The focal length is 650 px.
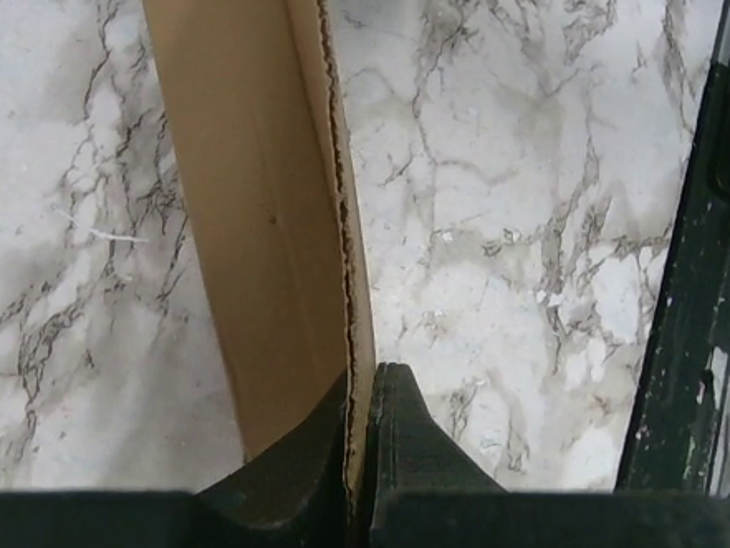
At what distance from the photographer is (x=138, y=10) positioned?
0.329m

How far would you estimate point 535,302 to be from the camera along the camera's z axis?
14.76 inches

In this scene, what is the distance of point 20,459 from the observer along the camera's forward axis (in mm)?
269

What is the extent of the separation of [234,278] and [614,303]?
0.264 meters

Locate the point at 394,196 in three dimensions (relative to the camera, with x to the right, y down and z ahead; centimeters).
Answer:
(1.7, -4.2, 35.7)

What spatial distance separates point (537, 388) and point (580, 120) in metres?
0.180

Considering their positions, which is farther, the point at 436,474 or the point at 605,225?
the point at 605,225

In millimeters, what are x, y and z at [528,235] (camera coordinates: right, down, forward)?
(98, -23, 384)

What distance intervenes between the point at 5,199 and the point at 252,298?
139 mm

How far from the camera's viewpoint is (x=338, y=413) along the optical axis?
10.9cm

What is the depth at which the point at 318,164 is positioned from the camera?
0.226 meters

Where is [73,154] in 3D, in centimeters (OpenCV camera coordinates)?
(-13.1, -5.4, 30.3)

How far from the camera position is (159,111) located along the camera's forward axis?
1.055ft

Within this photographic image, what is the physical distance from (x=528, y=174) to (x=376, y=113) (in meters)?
0.102

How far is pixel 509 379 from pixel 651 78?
252mm

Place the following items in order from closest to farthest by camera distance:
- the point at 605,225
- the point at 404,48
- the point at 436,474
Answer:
the point at 436,474 < the point at 404,48 < the point at 605,225

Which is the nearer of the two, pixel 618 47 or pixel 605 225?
pixel 605 225

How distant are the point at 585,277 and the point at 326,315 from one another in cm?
22.5

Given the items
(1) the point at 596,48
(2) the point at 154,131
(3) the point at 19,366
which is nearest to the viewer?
(3) the point at 19,366

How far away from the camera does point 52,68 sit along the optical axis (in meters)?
0.308

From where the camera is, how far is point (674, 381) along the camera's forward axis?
400mm

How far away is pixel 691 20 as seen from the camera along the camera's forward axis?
48.3 centimetres

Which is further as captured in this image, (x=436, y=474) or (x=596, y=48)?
(x=596, y=48)
